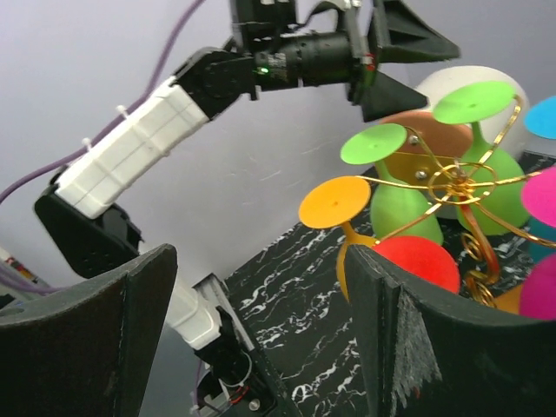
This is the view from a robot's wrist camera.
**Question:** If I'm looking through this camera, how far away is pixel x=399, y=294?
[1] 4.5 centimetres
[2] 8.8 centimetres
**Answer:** [2] 8.8 centimetres

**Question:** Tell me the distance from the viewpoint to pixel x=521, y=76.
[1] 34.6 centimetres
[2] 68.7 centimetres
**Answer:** [2] 68.7 centimetres

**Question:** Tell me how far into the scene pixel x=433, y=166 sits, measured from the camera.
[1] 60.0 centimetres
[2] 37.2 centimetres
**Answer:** [1] 60.0 centimetres

